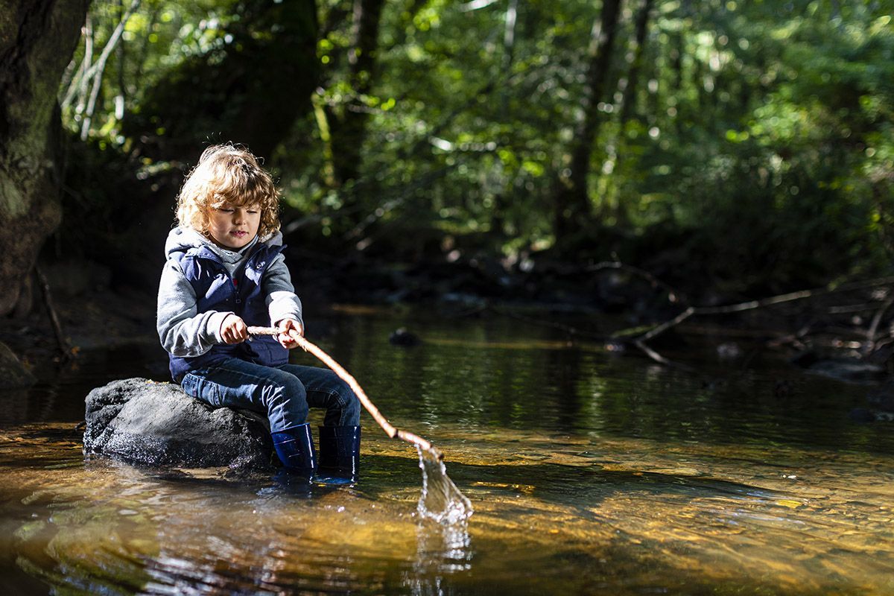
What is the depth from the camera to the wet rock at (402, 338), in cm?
1034.4
